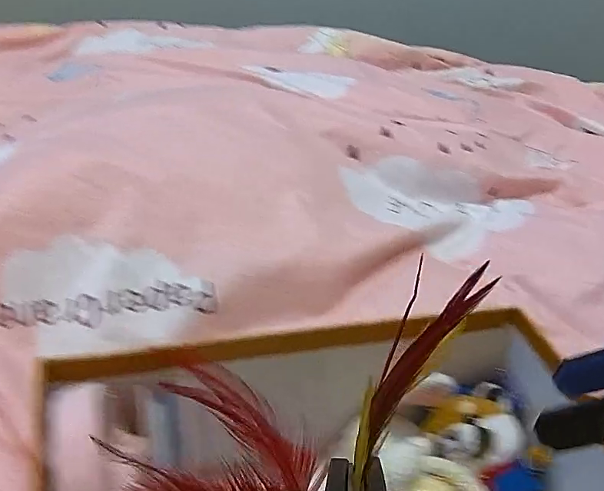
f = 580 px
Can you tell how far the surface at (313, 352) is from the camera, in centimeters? 32.1cm
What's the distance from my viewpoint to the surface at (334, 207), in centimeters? 53.1cm
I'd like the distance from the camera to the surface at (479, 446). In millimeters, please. 327mm
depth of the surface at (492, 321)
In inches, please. 14.0in
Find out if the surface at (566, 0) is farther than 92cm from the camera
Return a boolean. True
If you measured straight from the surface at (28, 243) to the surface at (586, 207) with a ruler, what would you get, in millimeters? 635mm
